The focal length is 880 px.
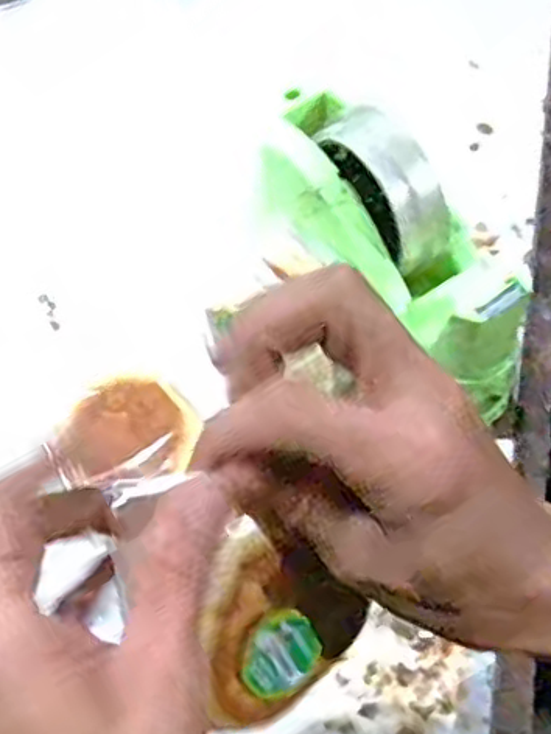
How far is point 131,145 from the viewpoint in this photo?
607 millimetres

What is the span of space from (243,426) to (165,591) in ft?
0.159

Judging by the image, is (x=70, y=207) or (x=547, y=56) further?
(x=547, y=56)

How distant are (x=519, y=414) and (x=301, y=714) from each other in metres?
0.209

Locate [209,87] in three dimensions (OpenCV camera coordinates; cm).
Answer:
(-4.9, -20.4, 64.2)

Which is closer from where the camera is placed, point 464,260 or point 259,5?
point 464,260

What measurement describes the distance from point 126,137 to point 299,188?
0.197m

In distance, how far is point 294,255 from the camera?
47.0 cm

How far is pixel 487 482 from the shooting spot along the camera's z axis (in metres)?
0.260

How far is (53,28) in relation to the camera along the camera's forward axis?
662mm

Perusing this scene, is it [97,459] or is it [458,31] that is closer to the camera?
[97,459]

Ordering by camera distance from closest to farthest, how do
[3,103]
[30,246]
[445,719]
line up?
1. [445,719]
2. [30,246]
3. [3,103]

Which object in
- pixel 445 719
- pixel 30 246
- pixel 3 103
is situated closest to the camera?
pixel 445 719

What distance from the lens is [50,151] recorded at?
0.608 metres

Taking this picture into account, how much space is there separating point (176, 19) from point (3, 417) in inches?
13.61

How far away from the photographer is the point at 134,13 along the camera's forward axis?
0.668 metres

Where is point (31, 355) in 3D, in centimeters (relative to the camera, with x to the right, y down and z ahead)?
(-14.9, -0.7, 52.6)

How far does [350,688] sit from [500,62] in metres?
0.456

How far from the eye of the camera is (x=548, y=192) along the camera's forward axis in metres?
0.585

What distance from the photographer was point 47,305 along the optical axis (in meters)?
0.543

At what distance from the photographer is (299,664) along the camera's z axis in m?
0.291

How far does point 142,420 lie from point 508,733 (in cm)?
24.6

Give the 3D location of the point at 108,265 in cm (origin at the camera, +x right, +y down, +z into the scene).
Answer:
(-10.6, -6.5, 55.2)
